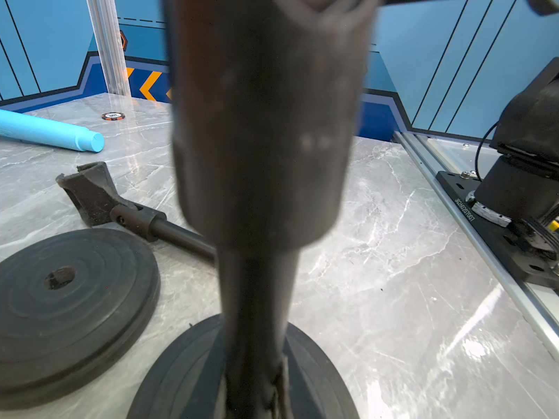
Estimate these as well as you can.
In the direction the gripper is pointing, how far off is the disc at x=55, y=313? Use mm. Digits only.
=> 30
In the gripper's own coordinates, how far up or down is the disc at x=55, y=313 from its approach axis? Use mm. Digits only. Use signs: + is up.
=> -23
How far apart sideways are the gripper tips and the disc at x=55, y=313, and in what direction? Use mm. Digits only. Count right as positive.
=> -111
